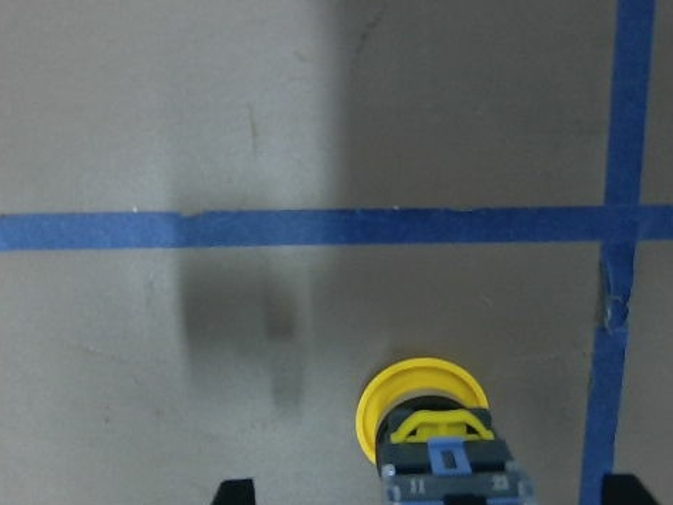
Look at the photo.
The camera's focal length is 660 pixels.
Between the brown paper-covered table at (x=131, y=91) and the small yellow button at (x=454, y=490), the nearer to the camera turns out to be the small yellow button.
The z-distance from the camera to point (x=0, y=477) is 202 mm.
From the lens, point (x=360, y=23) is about 169 mm away.
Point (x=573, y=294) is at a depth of 187 mm.
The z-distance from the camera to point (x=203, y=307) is 188 mm.
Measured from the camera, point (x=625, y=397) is 195 mm away.
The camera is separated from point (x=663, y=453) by 200 mm.
